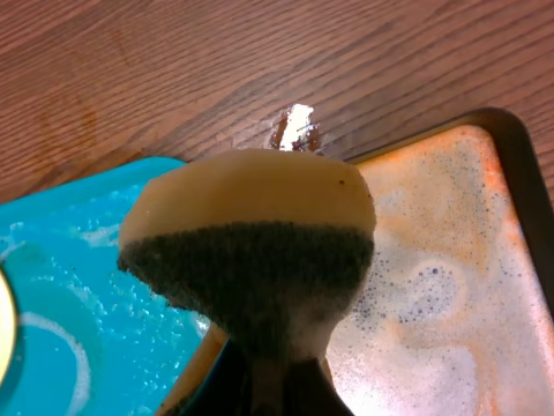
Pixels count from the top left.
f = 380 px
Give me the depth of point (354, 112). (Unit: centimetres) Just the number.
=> 27.0
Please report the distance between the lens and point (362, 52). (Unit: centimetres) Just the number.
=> 26.6
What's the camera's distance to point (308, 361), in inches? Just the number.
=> 2.9
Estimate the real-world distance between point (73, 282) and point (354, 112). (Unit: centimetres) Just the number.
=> 24.8
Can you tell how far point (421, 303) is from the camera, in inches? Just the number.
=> 10.7
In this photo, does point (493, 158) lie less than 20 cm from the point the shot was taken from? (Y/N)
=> N.
